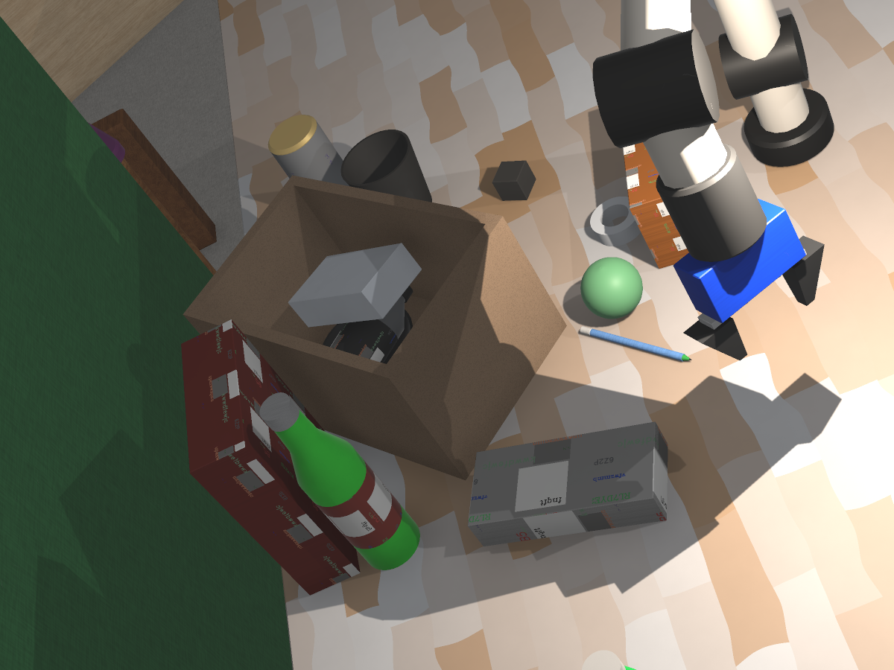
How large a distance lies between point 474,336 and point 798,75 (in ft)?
1.349

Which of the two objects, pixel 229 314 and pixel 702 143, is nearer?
pixel 702 143

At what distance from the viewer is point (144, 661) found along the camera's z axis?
5.972 ft

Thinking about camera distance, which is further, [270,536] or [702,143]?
[270,536]

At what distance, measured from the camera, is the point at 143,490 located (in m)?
2.037

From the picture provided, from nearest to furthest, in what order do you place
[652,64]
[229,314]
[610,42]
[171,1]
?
[652,64], [229,314], [610,42], [171,1]

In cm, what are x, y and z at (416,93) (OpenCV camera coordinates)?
(-3.9, -31.4, 186.1)

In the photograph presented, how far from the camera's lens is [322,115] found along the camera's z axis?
1.924 meters

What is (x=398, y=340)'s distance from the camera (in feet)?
5.138

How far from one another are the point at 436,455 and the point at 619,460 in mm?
195

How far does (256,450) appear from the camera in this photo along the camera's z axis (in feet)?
4.157

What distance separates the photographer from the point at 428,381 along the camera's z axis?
1336 mm

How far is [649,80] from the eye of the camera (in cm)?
99.4

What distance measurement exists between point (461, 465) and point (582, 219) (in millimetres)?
338

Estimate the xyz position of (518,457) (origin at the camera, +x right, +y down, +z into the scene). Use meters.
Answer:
(0.068, 0.115, 1.346)

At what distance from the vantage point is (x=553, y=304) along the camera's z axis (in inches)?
57.37

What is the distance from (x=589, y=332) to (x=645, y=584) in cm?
30.4

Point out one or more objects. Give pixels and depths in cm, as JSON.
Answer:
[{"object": "pen", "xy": [634, 344], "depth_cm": 141.7}, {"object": "ball", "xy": [612, 287], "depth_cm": 141.3}]
